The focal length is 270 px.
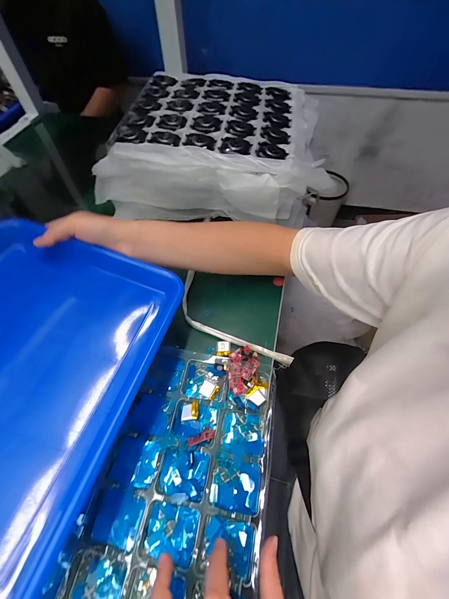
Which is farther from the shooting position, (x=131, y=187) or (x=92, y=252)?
(x=131, y=187)

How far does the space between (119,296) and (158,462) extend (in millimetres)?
198

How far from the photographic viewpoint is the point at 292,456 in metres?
0.395

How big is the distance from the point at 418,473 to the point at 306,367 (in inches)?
10.46

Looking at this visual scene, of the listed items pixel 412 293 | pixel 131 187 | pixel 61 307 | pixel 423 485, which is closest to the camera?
pixel 423 485

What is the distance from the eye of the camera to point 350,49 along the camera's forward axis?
654mm

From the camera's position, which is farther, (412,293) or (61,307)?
(61,307)

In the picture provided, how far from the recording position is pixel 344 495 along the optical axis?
0.249 metres

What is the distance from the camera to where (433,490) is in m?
0.176

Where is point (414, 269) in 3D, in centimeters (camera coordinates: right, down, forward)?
(15.4, -2.5, 22.0)

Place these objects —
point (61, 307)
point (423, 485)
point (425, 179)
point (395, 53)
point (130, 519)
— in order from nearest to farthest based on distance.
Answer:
1. point (423, 485)
2. point (130, 519)
3. point (61, 307)
4. point (395, 53)
5. point (425, 179)

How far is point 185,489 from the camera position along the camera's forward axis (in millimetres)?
276

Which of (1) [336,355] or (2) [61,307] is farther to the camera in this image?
(1) [336,355]

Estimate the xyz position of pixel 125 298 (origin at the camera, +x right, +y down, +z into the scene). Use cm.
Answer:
(-12.7, -0.1, 34.7)

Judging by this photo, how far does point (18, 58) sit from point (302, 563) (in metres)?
1.138

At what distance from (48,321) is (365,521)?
376mm

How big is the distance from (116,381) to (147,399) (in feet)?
0.197

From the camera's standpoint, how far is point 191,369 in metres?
0.352

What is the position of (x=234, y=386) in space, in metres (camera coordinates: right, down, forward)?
(0.012, 0.106, 0.332)

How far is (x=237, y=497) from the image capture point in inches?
10.83

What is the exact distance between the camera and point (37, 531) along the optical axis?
0.673 ft

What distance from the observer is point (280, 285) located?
42.4cm

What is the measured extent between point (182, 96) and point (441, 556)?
0.623 m
